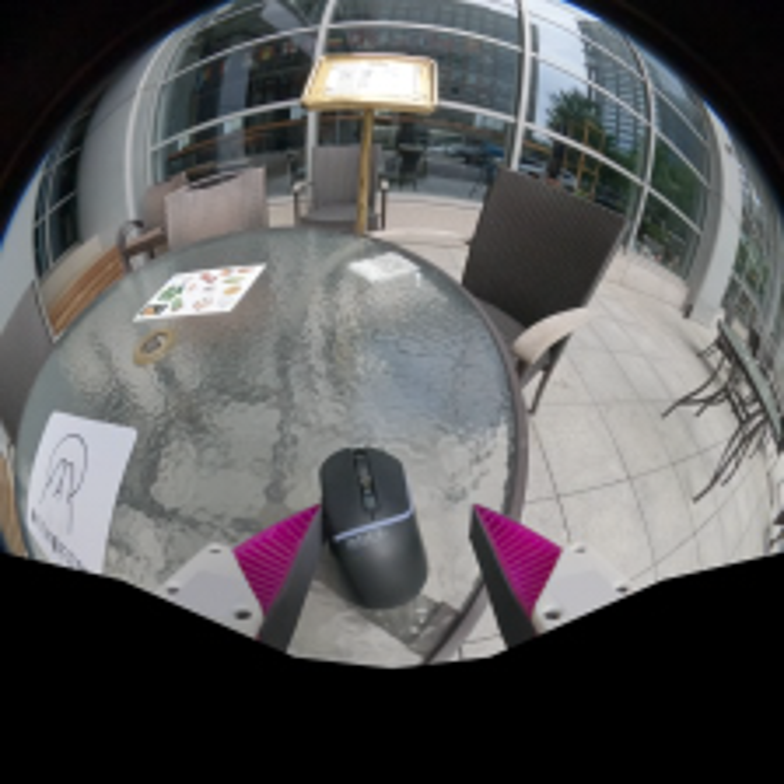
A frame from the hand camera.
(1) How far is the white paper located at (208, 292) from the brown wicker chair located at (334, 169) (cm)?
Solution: 210.1
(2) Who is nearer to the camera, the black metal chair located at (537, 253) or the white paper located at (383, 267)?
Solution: white paper
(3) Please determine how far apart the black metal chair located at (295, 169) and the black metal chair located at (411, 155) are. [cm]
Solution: 105.5
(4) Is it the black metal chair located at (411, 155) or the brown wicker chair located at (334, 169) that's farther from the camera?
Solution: black metal chair
